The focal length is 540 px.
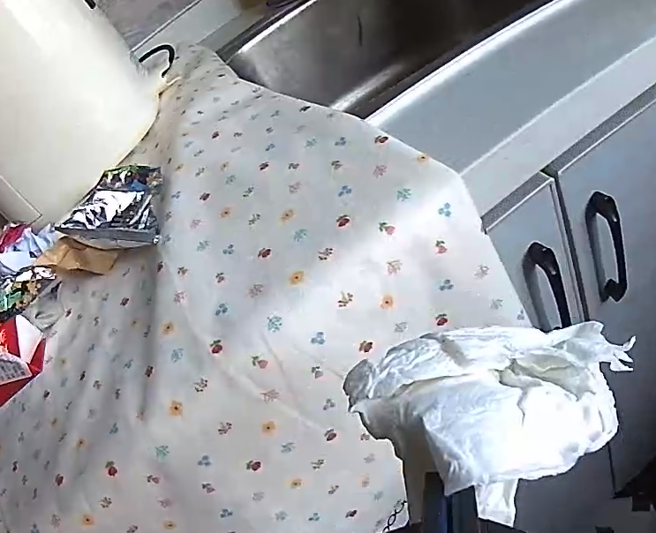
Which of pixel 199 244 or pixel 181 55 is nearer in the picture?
pixel 199 244

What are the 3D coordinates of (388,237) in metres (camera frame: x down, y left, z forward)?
(-0.014, -0.029, 0.263)

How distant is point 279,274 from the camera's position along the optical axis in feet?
0.902

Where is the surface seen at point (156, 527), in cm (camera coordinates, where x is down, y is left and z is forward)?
(14.3, 10.5, 27.5)

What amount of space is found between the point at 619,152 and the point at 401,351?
11.28 inches

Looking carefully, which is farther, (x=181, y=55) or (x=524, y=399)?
(x=181, y=55)

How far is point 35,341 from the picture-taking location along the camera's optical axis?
0.770ft

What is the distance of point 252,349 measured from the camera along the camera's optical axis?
0.261 metres

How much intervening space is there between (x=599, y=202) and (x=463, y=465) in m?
0.296

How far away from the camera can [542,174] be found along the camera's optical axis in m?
0.321

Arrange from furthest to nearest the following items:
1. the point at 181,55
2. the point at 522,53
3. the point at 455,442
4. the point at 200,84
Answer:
the point at 181,55 > the point at 200,84 > the point at 522,53 > the point at 455,442

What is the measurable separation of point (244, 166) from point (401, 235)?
0.443ft

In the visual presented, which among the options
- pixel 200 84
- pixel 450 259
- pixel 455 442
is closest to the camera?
pixel 455 442

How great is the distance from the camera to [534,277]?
356 millimetres

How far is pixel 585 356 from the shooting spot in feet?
0.401

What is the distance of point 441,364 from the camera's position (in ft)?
0.410

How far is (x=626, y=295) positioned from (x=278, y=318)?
33.7 centimetres

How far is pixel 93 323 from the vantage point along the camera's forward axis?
0.357 meters

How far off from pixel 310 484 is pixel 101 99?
1.313 feet

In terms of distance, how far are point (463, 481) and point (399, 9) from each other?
631 mm

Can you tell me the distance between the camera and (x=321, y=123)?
1.108ft

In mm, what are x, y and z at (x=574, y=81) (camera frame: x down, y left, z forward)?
(-110, -133, 273)

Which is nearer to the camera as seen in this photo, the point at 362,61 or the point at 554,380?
the point at 554,380
